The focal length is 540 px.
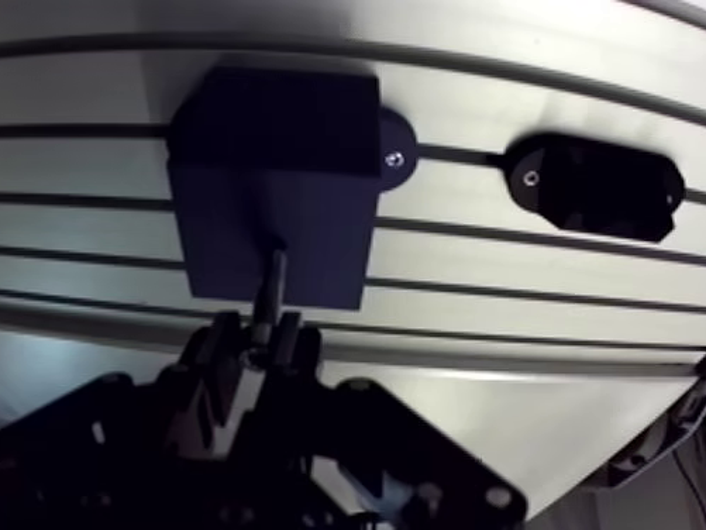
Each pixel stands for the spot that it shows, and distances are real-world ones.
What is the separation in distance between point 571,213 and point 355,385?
0.490 feet

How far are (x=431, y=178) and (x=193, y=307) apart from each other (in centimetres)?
18.5

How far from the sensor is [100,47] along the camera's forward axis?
214 millimetres

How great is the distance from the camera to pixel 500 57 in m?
0.213

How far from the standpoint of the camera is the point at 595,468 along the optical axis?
533 millimetres

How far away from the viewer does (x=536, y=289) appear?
0.328 metres

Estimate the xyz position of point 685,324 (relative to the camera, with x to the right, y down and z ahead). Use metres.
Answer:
(0.254, 0.044, 0.354)

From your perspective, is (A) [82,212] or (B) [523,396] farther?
(B) [523,396]

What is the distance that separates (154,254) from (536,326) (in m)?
0.256

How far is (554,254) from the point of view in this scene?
304mm

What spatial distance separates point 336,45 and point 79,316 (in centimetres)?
28.2

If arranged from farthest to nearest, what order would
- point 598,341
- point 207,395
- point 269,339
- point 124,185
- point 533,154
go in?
1. point 598,341
2. point 124,185
3. point 533,154
4. point 269,339
5. point 207,395

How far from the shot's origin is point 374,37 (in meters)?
0.210

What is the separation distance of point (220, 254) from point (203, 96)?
0.212 ft

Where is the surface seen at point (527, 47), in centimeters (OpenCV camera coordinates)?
(7.4, -9.3, 20.8)

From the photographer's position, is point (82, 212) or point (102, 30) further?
point (82, 212)

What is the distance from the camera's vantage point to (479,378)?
15.42 inches

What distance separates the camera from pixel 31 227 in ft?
0.976

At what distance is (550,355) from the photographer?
0.387 metres

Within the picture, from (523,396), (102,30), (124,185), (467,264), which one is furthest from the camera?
(523,396)

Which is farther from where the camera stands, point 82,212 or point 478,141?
point 82,212

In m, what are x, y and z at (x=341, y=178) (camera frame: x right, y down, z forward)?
(-0.004, -0.029, 0.181)

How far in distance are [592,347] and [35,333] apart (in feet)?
1.410
